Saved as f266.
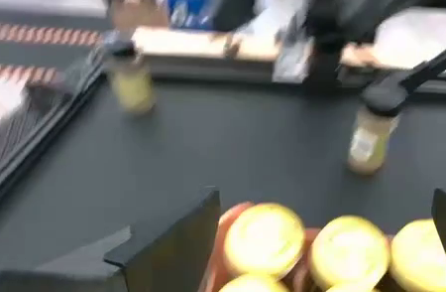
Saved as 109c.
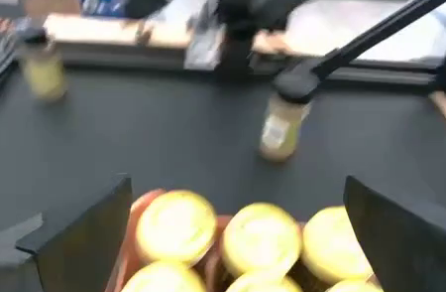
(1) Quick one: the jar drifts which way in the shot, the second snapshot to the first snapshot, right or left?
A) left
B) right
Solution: B
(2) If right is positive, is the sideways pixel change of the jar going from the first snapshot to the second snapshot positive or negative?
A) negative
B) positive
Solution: A
